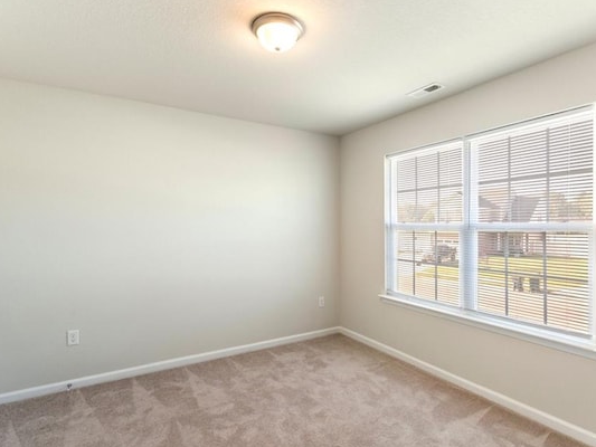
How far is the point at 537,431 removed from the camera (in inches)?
84.6

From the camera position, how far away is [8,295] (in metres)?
2.75

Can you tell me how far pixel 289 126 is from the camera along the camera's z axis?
394 centimetres

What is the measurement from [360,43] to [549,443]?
8.93ft

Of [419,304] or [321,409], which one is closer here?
[321,409]

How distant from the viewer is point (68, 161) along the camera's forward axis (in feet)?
9.65

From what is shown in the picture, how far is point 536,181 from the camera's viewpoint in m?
2.35

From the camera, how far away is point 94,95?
9.93 ft

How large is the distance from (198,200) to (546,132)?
9.77ft

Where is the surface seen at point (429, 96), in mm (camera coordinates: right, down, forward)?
(1145, -1096, 2918)

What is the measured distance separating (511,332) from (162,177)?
321 centimetres

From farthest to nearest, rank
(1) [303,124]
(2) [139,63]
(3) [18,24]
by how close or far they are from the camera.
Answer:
(1) [303,124] → (2) [139,63] → (3) [18,24]

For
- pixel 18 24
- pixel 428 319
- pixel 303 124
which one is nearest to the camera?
pixel 18 24

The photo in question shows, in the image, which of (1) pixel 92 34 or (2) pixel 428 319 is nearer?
(1) pixel 92 34

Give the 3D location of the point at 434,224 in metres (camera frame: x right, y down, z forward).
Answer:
(1.29, 0.00, 3.17)

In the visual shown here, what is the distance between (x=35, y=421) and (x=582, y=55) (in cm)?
434

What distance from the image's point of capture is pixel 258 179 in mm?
3810

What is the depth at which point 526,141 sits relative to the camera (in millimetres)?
2423

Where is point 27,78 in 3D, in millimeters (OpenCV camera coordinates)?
(-2052, -1104, 2736)

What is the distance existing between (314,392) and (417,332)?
115 cm

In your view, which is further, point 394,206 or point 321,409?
point 394,206

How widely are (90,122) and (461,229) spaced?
330 centimetres

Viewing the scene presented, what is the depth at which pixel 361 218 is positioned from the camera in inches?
157
